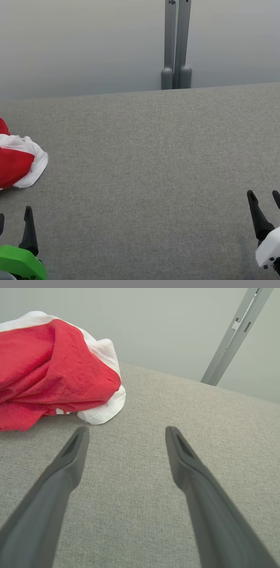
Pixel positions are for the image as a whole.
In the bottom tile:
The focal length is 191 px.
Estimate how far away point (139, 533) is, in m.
0.186
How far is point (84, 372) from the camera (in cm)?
21.6
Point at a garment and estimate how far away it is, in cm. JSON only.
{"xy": [28, 371], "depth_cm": 20.4}
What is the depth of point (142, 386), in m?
0.381
